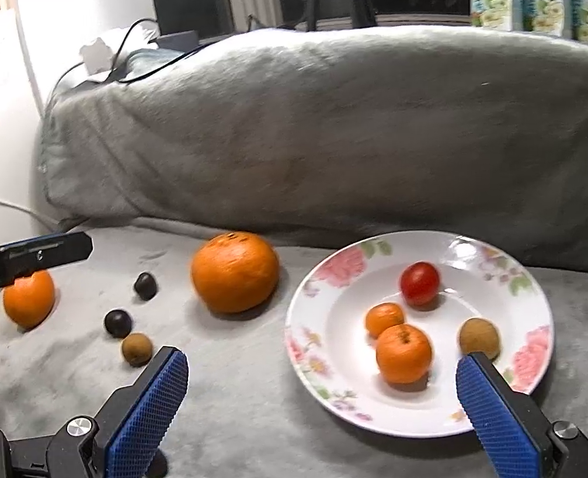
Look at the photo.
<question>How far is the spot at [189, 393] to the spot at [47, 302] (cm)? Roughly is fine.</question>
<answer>About 23 cm.</answer>
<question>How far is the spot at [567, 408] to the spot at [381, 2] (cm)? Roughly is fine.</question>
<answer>About 163 cm.</answer>
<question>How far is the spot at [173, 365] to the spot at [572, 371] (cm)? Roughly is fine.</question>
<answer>About 24 cm.</answer>
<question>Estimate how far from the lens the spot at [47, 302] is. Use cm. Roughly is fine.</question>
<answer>About 34 cm.</answer>
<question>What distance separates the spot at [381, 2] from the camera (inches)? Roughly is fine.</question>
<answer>About 51 in.</answer>
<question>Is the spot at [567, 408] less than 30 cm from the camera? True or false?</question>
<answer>True.</answer>
